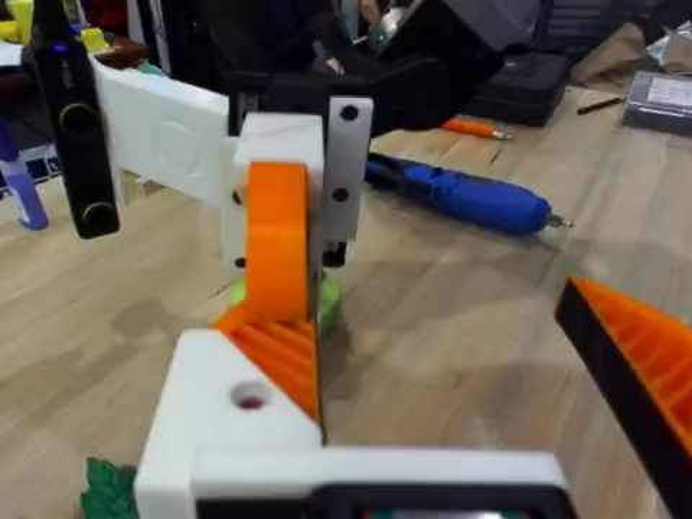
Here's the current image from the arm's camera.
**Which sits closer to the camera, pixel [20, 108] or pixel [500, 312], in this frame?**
Of pixel [20, 108] and pixel [500, 312], the lower depth value goes to pixel [500, 312].

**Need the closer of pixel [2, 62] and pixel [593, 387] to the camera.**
Of the two, pixel [2, 62] and pixel [593, 387], the one nearest the camera is pixel [593, 387].

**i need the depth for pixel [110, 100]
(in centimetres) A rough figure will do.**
Seen from the camera, pixel [110, 100] lies at a depth of 28 centimeters.

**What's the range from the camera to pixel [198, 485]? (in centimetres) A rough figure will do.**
Looking through the camera, pixel [198, 485] is about 9 centimeters away.

